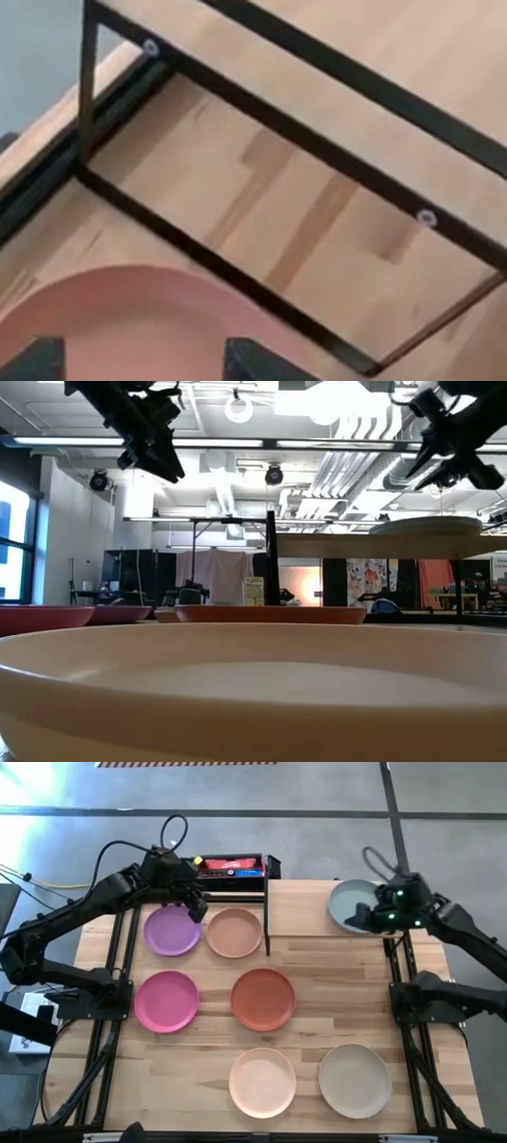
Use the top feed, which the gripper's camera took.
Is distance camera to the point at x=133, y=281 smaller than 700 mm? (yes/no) yes
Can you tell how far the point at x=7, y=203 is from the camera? 386 mm
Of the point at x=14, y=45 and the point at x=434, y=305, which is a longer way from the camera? the point at x=14, y=45
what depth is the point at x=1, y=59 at 1600 mm
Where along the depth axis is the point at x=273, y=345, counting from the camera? 387 mm
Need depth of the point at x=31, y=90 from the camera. 1568 mm
